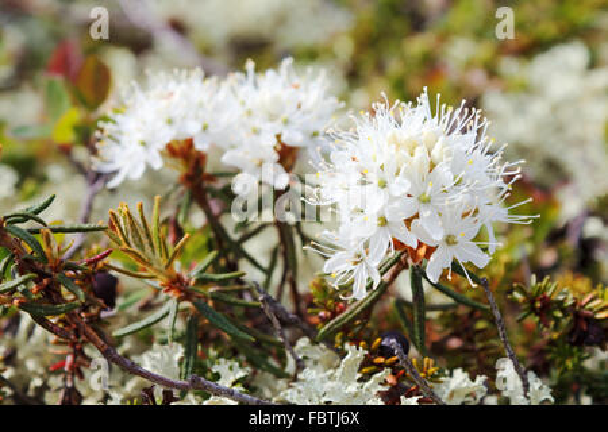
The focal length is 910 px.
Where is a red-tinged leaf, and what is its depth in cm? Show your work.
Pixel: (93, 81)
Endpoints: (92, 108), (93, 56)
Apparent size = √((93 − 92)² + (108 − 56)²) = 52 px
Physical size ≈ 1.1 cm
Distance = focal length × physical size ÷ apparent size = 910 × 1.1 ÷ 52 = 19.3 cm
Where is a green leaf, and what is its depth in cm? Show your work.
Pixel: (361, 303)
Endpoints: (322, 339), (401, 253)
Apparent size = √((401 − 322)² + (339 − 253)²) = 117 px
Physical size ≈ 1.8 cm
Distance = focal length × physical size ÷ apparent size = 910 × 1.8 ÷ 117 = 14.0 cm
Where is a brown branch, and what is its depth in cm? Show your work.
Pixel: (505, 336)
Endpoints: (481, 278), (527, 393)
Apparent size = √((527 − 481)² + (393 − 278)²) = 124 px
Physical size ≈ 1.8 cm
Distance = focal length × physical size ÷ apparent size = 910 × 1.8 ÷ 124 = 13.2 cm
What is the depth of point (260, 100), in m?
0.155
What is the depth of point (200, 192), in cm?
16.3
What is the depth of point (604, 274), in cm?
19.2
